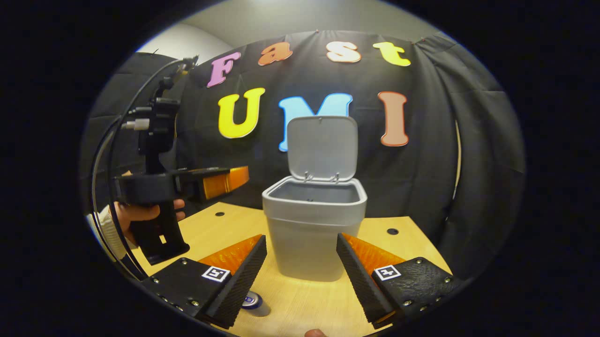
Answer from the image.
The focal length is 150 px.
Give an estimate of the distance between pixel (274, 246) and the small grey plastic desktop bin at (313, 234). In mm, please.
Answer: Somewhere around 111 mm.
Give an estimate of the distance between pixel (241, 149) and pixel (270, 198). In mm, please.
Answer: Somewhere around 569 mm.
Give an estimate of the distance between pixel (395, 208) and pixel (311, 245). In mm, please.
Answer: Somewhere around 599 mm.
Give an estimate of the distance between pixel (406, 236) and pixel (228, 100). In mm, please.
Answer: Somewhere around 1177 mm.
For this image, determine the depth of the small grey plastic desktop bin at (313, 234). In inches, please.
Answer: About 10.0 in from the camera.
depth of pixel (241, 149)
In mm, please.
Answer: Roughly 733 mm.
